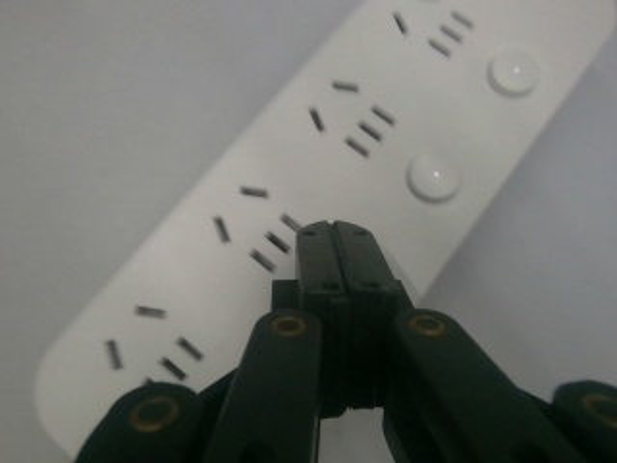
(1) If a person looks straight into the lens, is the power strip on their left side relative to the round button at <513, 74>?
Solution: No.
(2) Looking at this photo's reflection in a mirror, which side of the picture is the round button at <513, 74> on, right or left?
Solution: Left.
